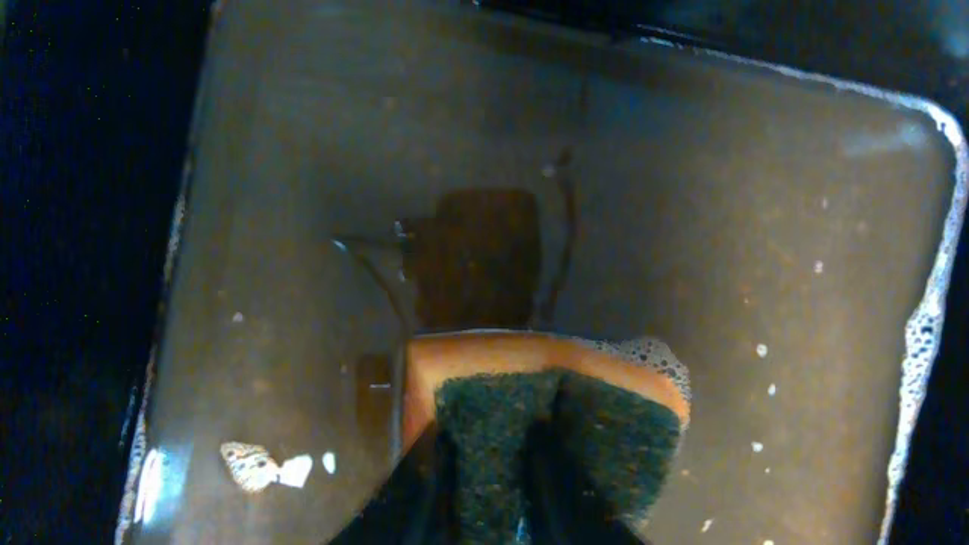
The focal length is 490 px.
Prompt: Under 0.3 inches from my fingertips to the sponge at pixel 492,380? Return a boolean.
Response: false

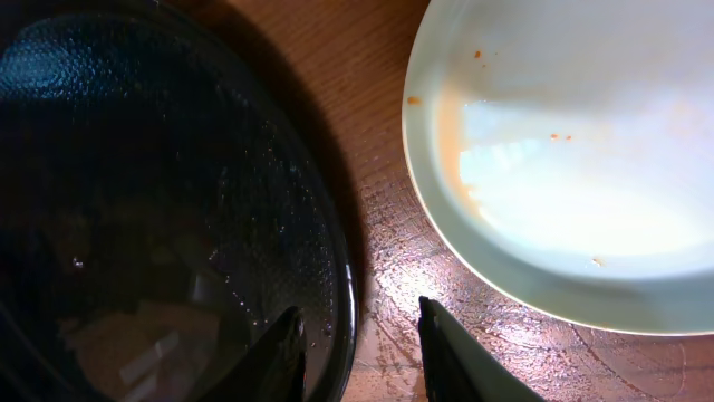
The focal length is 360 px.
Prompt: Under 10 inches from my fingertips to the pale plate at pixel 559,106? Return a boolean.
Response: true

